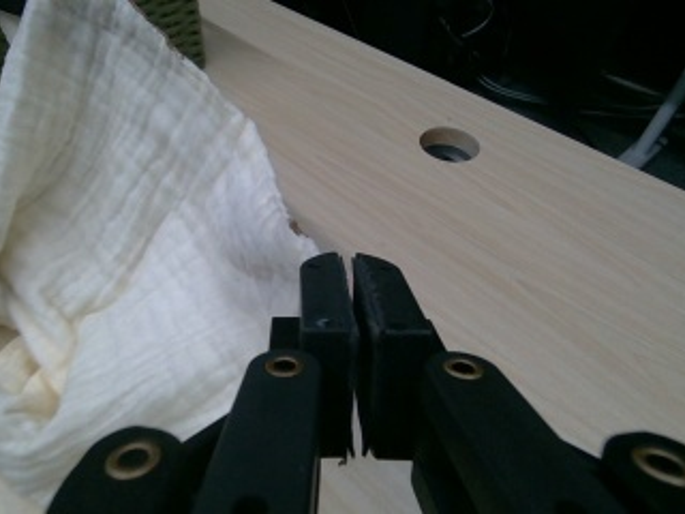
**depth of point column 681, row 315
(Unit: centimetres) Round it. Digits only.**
30

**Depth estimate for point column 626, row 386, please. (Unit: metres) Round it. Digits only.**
0.26

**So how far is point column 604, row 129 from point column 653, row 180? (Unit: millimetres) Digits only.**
1458

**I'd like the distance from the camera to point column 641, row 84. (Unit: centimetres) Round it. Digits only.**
154

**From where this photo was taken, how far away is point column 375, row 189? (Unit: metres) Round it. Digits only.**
0.36

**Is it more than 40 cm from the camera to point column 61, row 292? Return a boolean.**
false

